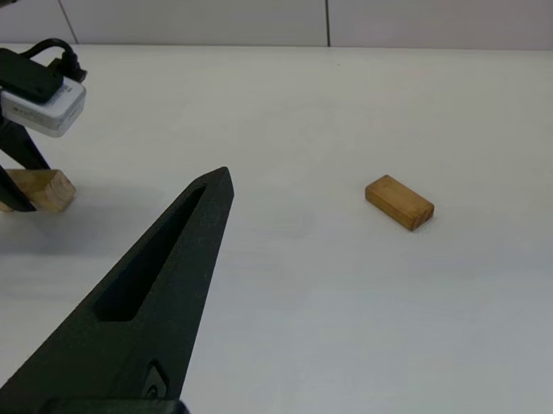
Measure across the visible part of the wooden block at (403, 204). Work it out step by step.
Real size: about 5.9 cm
Opposite edges: (371, 183), (426, 220)
Size in pixels = sqrt((426 - 371)^2 + (220 - 183)^2) = 66 px
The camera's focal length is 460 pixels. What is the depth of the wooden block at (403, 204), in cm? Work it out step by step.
Depth = focal length * real size / size in pixels = 460 * 5.9 / 66 = 41.1 cm
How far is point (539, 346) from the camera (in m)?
0.32
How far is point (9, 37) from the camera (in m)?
0.68
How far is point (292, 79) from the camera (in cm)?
59.9
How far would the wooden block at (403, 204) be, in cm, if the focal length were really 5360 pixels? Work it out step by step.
Depth = focal length * real size / size in pixels = 5360 * 5.9 / 66 = 479.2 cm
